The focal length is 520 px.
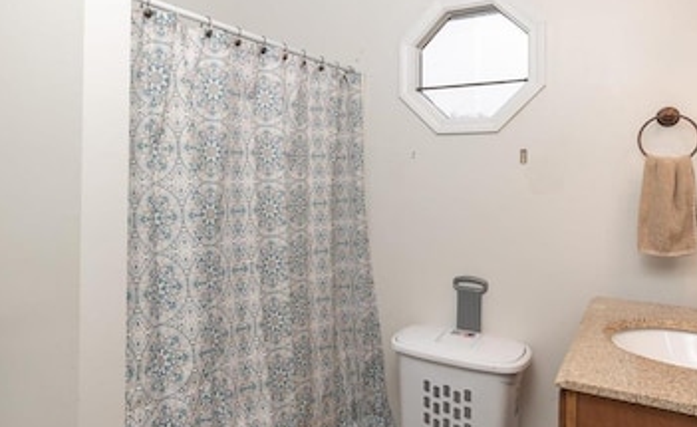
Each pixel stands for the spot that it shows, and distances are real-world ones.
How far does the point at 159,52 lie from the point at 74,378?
904 millimetres

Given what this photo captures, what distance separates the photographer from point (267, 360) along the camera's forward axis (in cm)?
188

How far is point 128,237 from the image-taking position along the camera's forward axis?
4.33ft

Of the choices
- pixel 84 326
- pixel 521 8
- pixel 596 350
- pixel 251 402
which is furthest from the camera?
pixel 521 8

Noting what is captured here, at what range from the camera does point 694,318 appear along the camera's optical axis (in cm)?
185

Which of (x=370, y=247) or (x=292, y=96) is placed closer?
(x=292, y=96)

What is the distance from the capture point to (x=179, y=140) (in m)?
1.51

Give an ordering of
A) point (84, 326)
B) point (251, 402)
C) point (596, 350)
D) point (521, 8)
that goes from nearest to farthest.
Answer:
point (84, 326) → point (596, 350) → point (251, 402) → point (521, 8)

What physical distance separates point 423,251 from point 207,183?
1162mm

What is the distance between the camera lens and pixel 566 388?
1.27 m

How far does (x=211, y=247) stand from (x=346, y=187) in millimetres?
894

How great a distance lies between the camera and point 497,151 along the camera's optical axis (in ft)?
7.48

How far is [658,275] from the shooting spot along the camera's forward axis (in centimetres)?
207

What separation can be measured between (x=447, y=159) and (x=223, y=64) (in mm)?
1124

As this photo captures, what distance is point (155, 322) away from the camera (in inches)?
57.1

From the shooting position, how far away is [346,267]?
239cm

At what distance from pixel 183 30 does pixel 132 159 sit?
0.44m

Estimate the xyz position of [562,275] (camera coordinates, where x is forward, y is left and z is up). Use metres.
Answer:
(2.20, -0.82, -0.24)

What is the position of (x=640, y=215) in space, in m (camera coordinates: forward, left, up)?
(2.01, -1.01, 0.00)

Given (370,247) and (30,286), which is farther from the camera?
(370,247)

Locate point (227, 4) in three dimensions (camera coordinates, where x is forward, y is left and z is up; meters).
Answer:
(2.75, 0.68, 1.14)

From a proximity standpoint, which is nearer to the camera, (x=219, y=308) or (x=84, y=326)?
(x=84, y=326)

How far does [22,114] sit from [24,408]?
0.71 m
